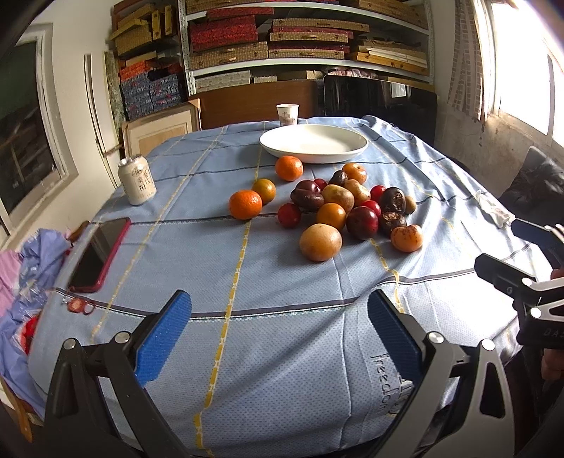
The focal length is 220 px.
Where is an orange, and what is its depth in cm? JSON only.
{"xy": [245, 204], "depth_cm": 28.2}
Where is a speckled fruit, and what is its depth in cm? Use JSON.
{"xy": [320, 240], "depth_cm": 22.2}
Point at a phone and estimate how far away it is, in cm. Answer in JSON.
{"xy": [110, 239], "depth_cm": 28.1}
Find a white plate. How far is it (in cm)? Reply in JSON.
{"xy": [316, 143], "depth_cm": 52.3}
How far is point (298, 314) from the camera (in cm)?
17.2
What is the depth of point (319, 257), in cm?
22.4
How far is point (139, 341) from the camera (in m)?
0.062
